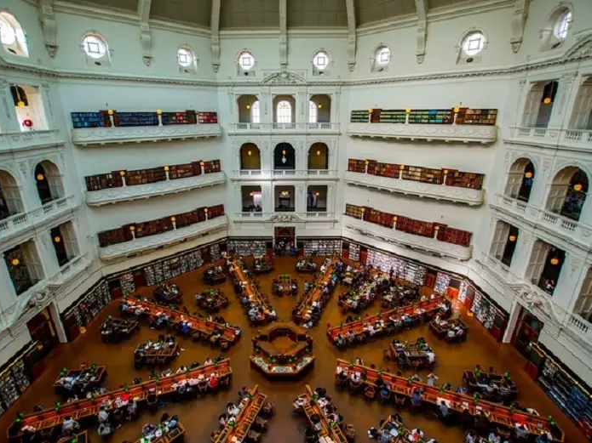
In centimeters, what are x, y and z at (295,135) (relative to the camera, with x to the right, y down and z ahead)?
(-10, -638, 2508)

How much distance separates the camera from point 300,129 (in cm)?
2493

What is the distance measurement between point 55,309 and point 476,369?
818 inches

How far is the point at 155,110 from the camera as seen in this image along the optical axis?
2145 cm

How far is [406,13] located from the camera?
21.1 metres

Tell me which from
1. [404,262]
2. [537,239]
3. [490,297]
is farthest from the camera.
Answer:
[404,262]

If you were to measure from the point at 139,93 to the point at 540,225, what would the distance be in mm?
22950

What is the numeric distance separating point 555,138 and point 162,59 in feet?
71.8

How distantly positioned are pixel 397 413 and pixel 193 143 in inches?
785

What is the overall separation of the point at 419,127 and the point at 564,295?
11.7 metres

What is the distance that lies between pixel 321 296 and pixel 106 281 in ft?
45.0

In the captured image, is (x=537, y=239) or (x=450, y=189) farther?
(x=450, y=189)

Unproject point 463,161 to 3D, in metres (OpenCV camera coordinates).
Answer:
(9.96, -3.60, 20.55)

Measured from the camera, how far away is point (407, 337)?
1901 centimetres

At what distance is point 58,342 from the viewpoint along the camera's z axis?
57.9 ft

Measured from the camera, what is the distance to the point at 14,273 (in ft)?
52.2

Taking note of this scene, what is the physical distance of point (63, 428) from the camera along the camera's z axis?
41.3 feet

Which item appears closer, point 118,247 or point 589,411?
point 589,411

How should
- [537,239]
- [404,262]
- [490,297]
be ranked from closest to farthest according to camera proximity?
[537,239] < [490,297] < [404,262]

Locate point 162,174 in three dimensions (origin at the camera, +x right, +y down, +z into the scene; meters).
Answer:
(-8.98, -3.14, 22.33)

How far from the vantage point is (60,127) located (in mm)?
17659

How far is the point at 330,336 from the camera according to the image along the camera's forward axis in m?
18.3

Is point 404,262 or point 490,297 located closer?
point 490,297
